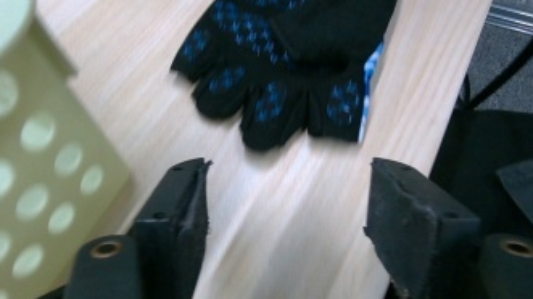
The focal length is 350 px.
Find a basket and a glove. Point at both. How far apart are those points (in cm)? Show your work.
Basket: at (24, 171), depth ≈ 8.8 cm
Glove: at (282, 40), depth ≈ 15.1 cm
Difference in the image plane ≈ 8.8 cm
Depth difference = 15.1 - 8.8 = 6.3 cm
Total distance = √(difference in the image plane² + depth difference²) = √(8.8² + 6.3²) = 10.8 cm
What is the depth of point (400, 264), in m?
0.082
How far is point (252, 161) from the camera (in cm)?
14.2
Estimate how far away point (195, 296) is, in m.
0.119
